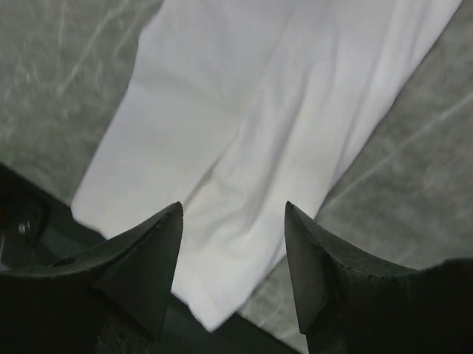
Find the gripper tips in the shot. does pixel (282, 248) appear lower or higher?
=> In the shot, pixel (282, 248) appears lower than the gripper tips.
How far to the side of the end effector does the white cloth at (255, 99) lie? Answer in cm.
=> Best guess: 1.6cm to the right.
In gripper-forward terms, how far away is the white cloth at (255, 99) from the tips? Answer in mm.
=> I'd say 141mm.
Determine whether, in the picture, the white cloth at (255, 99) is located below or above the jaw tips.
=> The white cloth at (255, 99) appears above the jaw tips in the picture.
